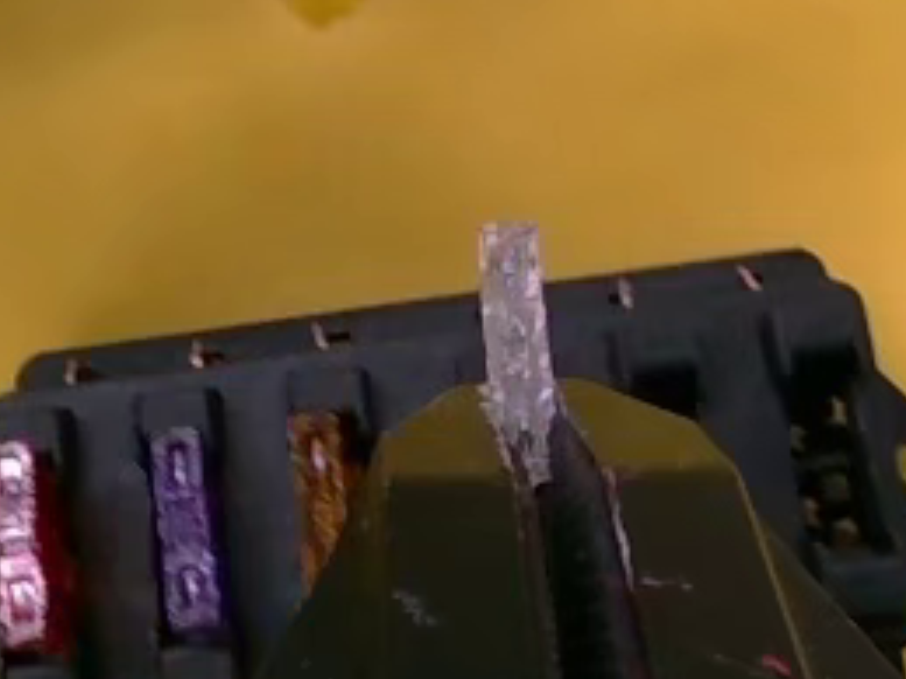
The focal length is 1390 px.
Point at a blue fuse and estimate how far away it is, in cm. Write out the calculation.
Pixel: (194, 596)
Endpoints: (180, 428), (196, 641)
Size in the image = √((196 − 180)² + (641 − 428)²) = 214 px
True size ≈ 2.0 cm
Depth = focal length × true size ÷ size in the image = 1390 × 2.0 ÷ 214 = 13.0 cm
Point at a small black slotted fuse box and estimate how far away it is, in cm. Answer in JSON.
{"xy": [169, 477], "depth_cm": 13.0}
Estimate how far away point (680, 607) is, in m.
0.07
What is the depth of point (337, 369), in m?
0.13
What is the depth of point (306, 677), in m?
0.07
